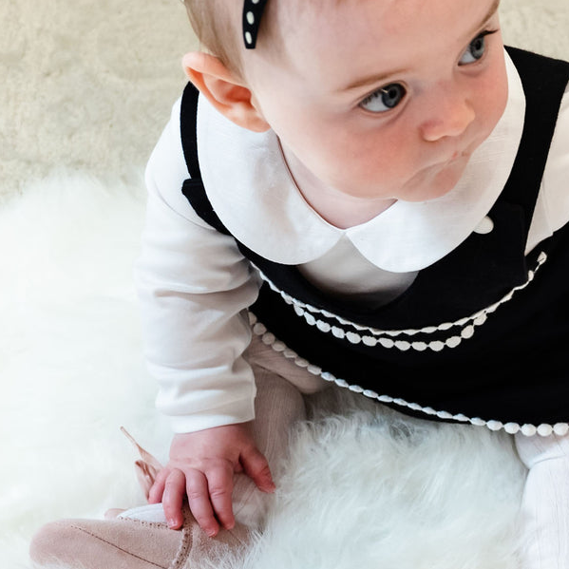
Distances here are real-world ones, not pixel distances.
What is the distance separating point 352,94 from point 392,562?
35 cm

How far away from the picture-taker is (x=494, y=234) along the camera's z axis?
69cm

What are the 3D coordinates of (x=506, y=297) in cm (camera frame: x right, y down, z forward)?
(15, 1, 74)

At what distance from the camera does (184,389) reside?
82cm

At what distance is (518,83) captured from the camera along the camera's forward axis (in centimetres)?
69

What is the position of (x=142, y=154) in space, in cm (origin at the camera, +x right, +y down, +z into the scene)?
(-15, -14, 116)

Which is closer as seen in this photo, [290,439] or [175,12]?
[290,439]

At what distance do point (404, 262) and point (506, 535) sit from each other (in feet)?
0.72

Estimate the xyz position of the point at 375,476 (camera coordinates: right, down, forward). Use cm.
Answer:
(7, 14, 81)

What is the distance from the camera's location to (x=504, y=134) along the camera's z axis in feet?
2.21

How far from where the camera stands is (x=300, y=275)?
0.76 meters

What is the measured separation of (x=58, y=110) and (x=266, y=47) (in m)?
0.68

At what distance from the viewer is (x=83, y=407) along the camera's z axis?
0.89 m

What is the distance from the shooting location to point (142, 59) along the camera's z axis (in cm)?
123

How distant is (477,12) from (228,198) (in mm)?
232

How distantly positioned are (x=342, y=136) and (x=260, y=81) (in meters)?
0.05

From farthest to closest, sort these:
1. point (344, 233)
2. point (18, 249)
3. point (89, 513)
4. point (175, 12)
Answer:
1. point (175, 12)
2. point (18, 249)
3. point (89, 513)
4. point (344, 233)

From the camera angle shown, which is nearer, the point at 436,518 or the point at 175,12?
the point at 436,518

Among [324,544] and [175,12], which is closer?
[324,544]

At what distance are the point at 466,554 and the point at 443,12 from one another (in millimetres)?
388

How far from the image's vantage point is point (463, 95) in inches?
23.1

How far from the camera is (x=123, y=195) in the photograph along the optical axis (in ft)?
3.51

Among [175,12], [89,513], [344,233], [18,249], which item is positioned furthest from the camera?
[175,12]
